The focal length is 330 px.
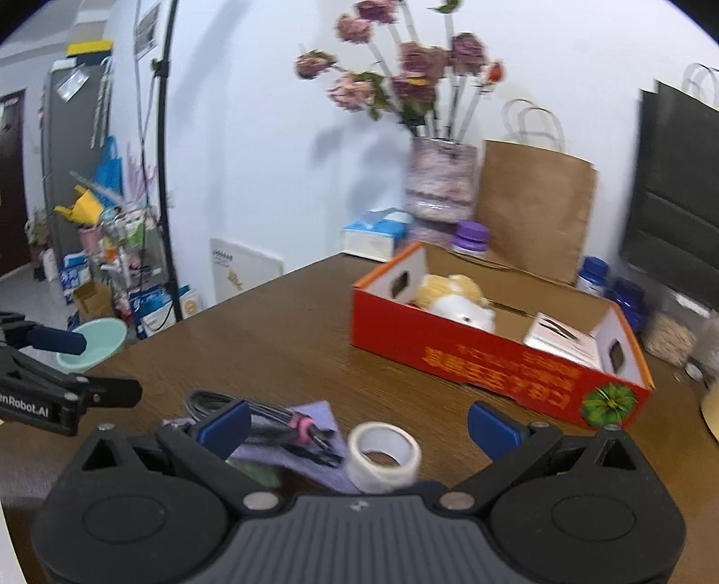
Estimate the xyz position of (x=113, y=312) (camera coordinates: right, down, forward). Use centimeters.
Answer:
(-138.8, -6.4, 149.8)

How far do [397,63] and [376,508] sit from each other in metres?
0.787

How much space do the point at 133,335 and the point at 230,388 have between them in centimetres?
162.5

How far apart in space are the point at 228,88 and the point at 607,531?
4.135 ft

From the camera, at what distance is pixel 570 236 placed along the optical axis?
0.465 metres

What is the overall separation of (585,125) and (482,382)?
0.511m

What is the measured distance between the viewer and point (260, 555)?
4.0cm

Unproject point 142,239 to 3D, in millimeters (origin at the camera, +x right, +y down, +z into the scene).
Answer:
(-1027, -400, 1295)

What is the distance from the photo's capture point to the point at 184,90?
973mm

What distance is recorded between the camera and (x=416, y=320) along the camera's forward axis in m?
0.316

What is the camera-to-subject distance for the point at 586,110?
40.2cm

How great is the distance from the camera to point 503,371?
0.965 feet

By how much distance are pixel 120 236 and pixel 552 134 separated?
1.683m

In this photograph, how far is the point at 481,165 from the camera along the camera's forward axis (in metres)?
0.535

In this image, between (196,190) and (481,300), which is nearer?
(481,300)

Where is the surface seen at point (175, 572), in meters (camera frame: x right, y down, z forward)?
(-0.027, 0.037, 0.033)

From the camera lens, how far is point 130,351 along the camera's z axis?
32.5 centimetres

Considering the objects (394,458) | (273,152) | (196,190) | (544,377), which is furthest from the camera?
(196,190)

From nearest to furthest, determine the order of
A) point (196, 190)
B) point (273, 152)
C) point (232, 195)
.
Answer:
point (273, 152), point (232, 195), point (196, 190)

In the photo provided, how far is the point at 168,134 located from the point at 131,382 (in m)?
1.498

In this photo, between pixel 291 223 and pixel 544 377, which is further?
pixel 291 223

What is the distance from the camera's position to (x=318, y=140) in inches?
29.85

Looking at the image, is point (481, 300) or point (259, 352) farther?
point (481, 300)
